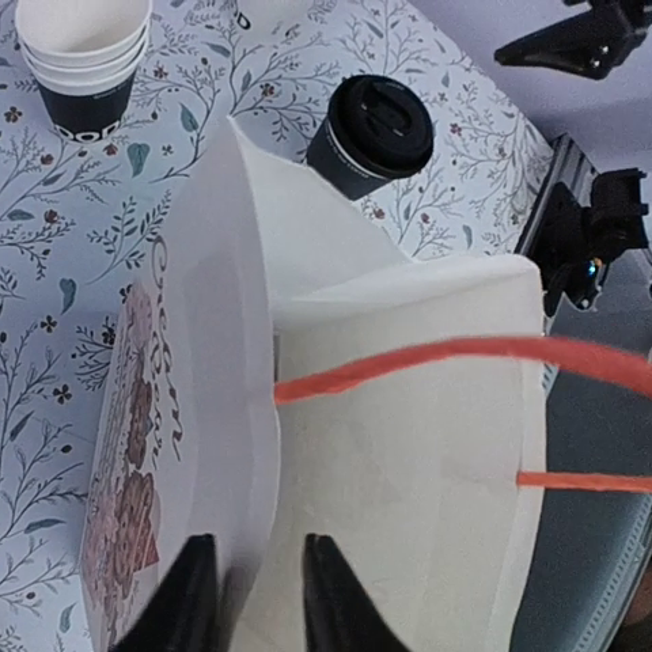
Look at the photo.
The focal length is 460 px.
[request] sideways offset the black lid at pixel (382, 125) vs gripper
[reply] Close to 8.6 centimetres to the right.
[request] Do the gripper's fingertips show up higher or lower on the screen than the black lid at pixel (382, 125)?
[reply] In the picture, the gripper's fingertips appear lower than the black lid at pixel (382, 125).
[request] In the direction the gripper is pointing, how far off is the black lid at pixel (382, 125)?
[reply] Approx. 27.0 centimetres.
